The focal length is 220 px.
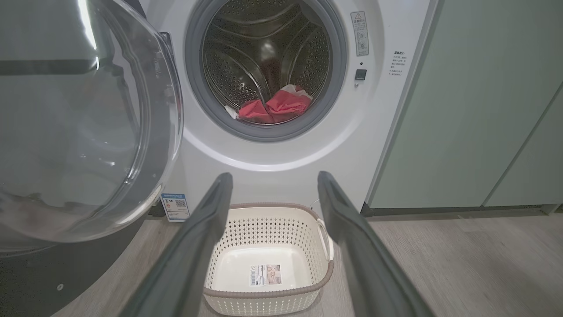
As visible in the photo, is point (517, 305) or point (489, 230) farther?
point (489, 230)

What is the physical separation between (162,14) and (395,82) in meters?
0.505

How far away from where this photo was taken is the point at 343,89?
50.8 centimetres

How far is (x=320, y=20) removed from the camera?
43.0 centimetres

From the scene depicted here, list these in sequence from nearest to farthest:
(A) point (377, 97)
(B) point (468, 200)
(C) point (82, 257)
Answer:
(C) point (82, 257), (A) point (377, 97), (B) point (468, 200)

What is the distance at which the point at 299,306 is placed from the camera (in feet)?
1.645

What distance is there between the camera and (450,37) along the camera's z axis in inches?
17.58

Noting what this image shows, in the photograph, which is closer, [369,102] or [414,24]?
[414,24]

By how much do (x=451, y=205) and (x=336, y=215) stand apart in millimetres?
893

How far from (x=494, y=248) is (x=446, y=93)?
24.40 inches

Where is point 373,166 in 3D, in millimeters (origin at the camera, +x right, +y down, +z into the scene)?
(256, -3, 609)

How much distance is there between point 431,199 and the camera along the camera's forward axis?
72.2 centimetres

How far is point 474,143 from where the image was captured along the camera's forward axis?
23.85 inches

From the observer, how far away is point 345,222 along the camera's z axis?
0.251 ft

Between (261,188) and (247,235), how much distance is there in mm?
152

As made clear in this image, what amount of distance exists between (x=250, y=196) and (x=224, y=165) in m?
0.128

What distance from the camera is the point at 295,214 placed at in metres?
0.625

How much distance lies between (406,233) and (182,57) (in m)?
0.868

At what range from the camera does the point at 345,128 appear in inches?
21.80

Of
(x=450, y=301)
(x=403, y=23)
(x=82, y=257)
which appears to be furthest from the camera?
(x=450, y=301)

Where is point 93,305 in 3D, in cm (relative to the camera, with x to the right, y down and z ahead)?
(-48.1, 35.1, 51.5)

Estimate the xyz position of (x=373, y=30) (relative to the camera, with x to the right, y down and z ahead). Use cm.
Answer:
(18.7, -28.1, 43.6)

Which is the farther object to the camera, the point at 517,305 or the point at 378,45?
the point at 517,305
